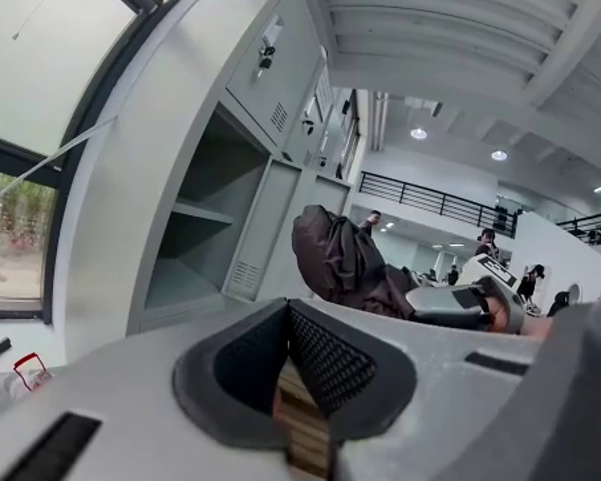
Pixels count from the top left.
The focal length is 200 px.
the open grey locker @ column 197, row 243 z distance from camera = 23.7 inches
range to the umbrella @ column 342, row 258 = 7.8 inches
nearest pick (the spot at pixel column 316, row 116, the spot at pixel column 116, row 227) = The spot at pixel column 116, row 227
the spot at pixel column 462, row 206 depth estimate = 211.3 inches
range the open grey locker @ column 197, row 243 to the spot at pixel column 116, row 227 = 11.6 inches
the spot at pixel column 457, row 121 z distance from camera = 156.3 inches
